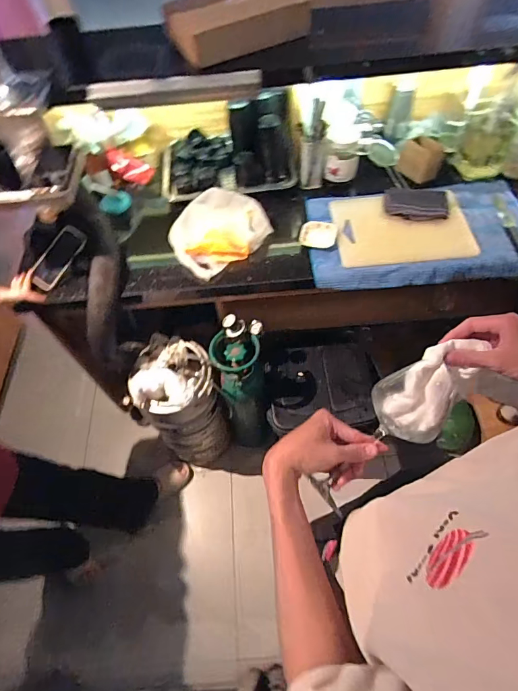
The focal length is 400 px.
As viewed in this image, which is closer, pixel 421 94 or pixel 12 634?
pixel 421 94

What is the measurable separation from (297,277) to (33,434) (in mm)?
1271

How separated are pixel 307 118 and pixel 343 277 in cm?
42.6

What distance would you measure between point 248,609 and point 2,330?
137.4cm

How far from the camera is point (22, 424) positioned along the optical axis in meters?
1.596

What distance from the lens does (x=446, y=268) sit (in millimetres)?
1016

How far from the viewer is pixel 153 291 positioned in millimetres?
1020

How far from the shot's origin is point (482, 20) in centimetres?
202.7

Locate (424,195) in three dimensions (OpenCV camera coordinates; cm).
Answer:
(45.5, -41.3, 110.5)

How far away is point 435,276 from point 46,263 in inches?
39.55

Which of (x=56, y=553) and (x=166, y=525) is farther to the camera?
(x=166, y=525)

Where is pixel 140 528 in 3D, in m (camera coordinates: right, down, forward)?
(-0.414, 0.640, 1.404)

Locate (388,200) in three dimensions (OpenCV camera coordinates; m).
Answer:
(0.353, -0.395, 1.092)

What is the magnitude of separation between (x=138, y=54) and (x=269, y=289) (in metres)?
0.684

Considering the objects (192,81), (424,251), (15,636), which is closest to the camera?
(192,81)

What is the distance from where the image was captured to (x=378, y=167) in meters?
1.177

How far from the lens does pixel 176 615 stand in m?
1.298

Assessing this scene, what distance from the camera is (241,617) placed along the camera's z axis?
1330mm

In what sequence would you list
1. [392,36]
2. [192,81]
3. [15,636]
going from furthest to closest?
[392,36], [15,636], [192,81]

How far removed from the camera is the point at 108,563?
1331mm

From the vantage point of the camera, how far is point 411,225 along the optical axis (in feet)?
3.516

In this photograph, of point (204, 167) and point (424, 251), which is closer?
point (424, 251)

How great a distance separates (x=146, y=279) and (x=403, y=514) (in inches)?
32.13
